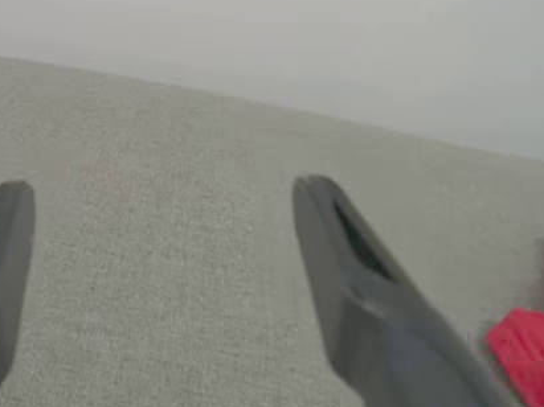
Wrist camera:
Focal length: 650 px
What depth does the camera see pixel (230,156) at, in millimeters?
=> 426 millimeters
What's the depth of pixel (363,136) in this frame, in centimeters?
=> 48.8 centimeters
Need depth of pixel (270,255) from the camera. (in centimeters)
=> 35.4 centimeters
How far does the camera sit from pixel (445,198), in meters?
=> 0.440 meters
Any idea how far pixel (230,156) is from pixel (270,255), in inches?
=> 3.8 inches
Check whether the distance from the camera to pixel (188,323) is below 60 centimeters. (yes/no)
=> yes
